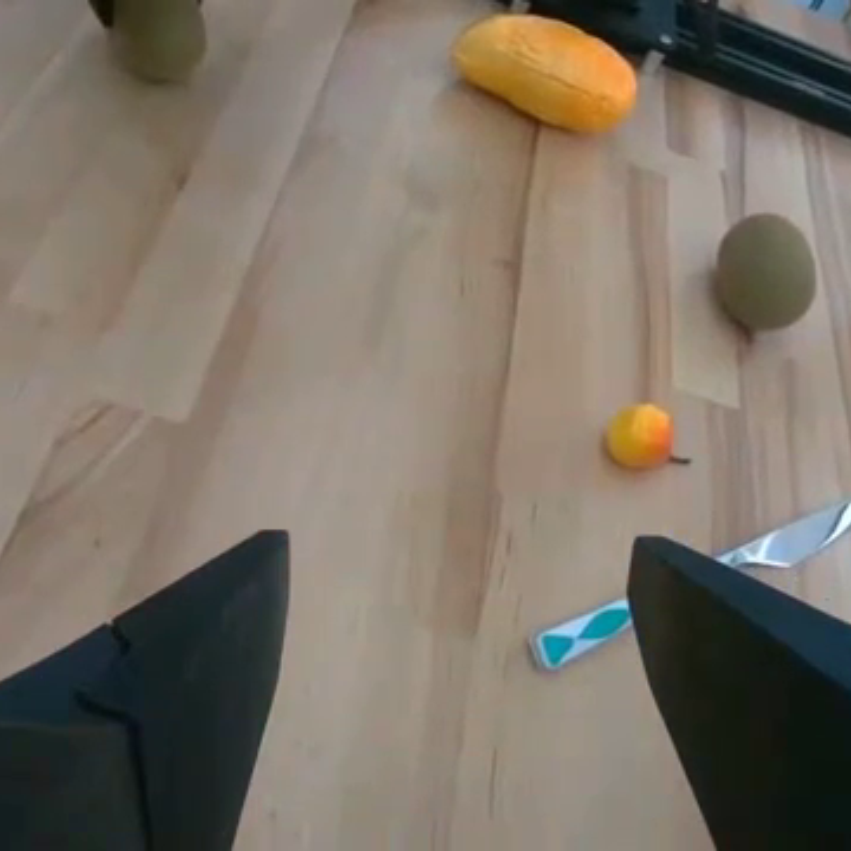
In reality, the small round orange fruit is 1.2 inches wide.
